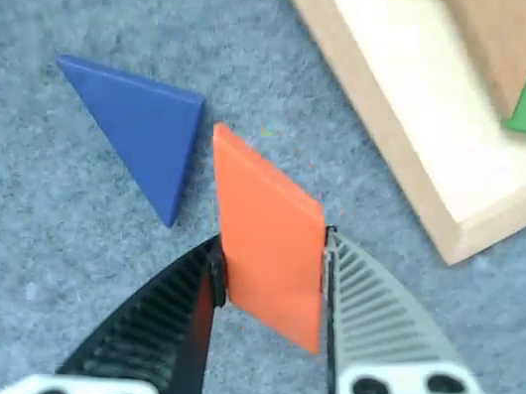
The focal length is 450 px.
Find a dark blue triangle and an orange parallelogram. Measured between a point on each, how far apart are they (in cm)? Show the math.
Dark blue triangle: at (146, 123), depth ≈ 14.5 cm
Orange parallelogram: at (265, 233), depth ≈ 12.4 cm
Difference in the image plane ≈ 5.1 cm
Depth difference = 14.5 - 12.4 = 2.1 cm
Distance = √(difference in the image plane² + depth difference²) = √(5.1² + 2.1²) = 5.5 cm
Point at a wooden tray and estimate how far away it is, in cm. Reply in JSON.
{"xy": [411, 104], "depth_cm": 14.7}
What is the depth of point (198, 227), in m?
0.17
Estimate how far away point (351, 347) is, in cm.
8.5
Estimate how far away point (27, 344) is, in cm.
18.6
